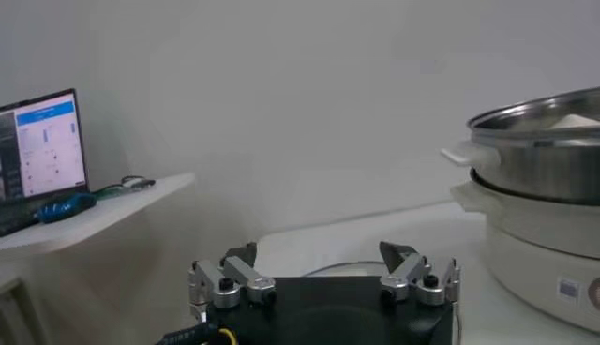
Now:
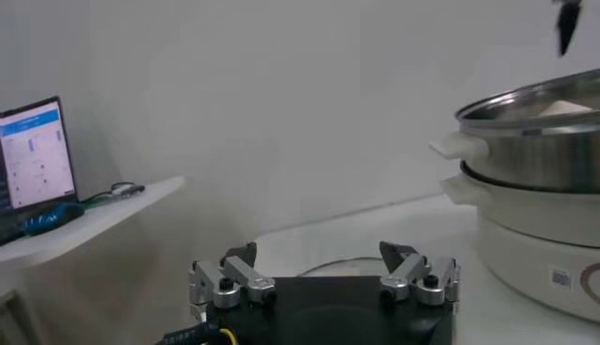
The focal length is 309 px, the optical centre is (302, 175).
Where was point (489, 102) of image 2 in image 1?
[502, 113]
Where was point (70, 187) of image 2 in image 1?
[82, 179]
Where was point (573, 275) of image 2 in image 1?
[581, 286]
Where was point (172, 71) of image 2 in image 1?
[186, 69]
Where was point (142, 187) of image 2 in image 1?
[153, 182]
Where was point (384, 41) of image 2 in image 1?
[398, 49]
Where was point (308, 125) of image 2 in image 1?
[318, 128]
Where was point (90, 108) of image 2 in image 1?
[104, 102]
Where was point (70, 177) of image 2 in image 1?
[82, 169]
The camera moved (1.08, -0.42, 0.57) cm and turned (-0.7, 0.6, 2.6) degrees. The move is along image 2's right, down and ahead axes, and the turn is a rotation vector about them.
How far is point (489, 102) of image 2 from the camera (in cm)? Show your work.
In image 1: (502, 113)
Lens distortion: small
Corrected for the turn = (502, 113) rotated by (0.7, -0.6, -2.6) degrees = (495, 101)
Parallax in x = 495 - 489 = 6 px, too small to triangulate
Depth: about 46.0 cm
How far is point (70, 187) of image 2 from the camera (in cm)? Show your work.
In image 1: (82, 179)
Lens distortion: small
Corrected for the turn = (82, 179) rotated by (0.7, -0.6, -2.6) degrees = (77, 185)
Parallax in x = 77 - 70 = 7 px, too small to triangulate
Depth: about 68.3 cm
